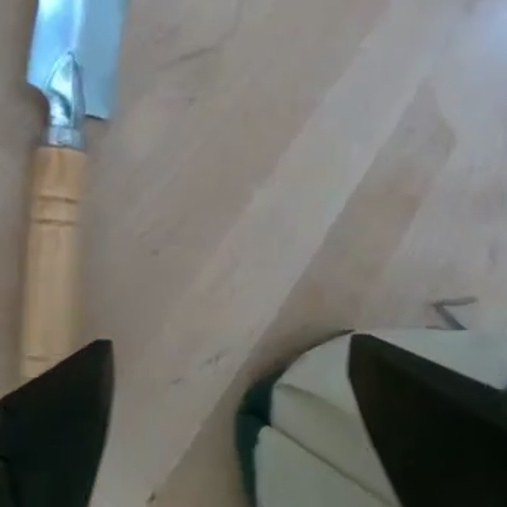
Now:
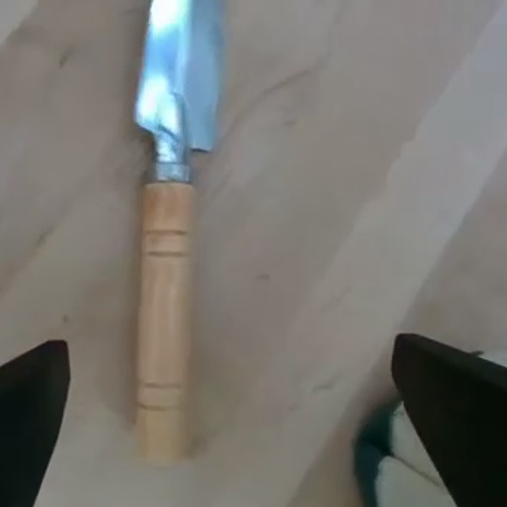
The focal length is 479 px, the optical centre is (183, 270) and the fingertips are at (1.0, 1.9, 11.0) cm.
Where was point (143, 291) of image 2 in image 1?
[29, 259]
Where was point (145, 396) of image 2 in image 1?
[27, 369]
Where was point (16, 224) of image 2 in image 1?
out of view
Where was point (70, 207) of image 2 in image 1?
out of view
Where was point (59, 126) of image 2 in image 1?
out of view
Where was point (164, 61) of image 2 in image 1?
[59, 20]
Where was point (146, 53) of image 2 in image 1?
[41, 9]
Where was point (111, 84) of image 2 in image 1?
[0, 37]
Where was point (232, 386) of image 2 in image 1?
[119, 360]
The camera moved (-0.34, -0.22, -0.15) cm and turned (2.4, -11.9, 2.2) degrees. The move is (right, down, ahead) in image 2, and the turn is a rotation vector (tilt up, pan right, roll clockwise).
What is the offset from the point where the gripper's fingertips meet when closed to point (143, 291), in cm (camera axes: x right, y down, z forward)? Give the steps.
Match in image 1: (29, 259)
Lens distortion: small
With the camera's turn undone = (29, 259) rotated by (-2.4, 11.9, -2.2) degrees = (133, 283)
Disparity in x = 133 - 143 = -10 px
Pixels from centre = 133 - 183 = -50 px
Depth = (focal length × move right - pixels from centre × move ahead) / disparity = (479 × (-0.34) - (-50) × (-0.15)) / (-10) = (-162.86 - 7.5) / (-10) = -170.36 / (-10) = 17.0 cm
Right of the camera = (x - centre x) × depth / focal length = (143 - 183) × 17.0 / 479 = -1.4 cm
Down from the camera = (y - centre y) × depth / focal length = (291 - 270) × 17.0 / 479 = 0.7 cm
Offset = (right, down, depth) - fingertips = (-1.4, 0.7, 17.0) - (1.0, 1.9, 11.0) = (-2.4, -1.2, 6.0) cm
Between the fingers? no
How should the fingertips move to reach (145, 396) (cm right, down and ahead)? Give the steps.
Match in image 1: (27, 369)
Lens distortion: small
With the camera's turn undone = (27, 369) rotated by (-2.4, 11.9, -2.2) degrees = (135, 389)
Disparity in x = 135 - 145 = -10 px
Pixels from centre = 135 - 183 = -48 px
Depth = (focal length × move right - pixels from centre × move ahead) / disparity = (479 × (-0.34) - (-48) × (-0.15)) / (-10) = (-162.86 - 7.2) / (-10) = -170.06 / (-10) = 17.0 cm
Right of the camera = (x - centre x) × depth / focal length = (145 - 183) × 17.0 / 479 = -1.3 cm
Down from the camera = (y - centre y) × depth / focal length = (396 - 270) × 17.0 / 479 = 4.5 cm
Offset = (right, down, depth) - fingertips = (-1.3, 4.5, 17.0) - (1.0, 1.9, 11.0) = (-2.3, 2.6, 6.0) cm
Between the fingers? no
